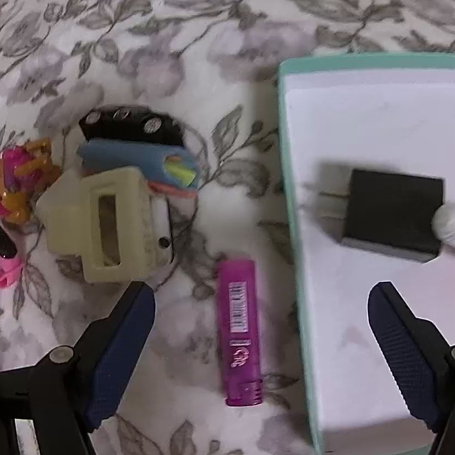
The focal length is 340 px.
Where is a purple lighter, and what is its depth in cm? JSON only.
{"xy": [239, 334], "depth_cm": 16.7}
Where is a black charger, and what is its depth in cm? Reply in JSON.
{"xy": [393, 216], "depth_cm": 15.7}
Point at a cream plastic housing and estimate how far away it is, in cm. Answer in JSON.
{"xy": [111, 227], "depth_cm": 14.7}
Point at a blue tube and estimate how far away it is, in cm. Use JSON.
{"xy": [127, 155], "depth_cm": 17.3}
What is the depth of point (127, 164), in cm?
17.4
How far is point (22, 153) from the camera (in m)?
0.172
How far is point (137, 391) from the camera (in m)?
0.168
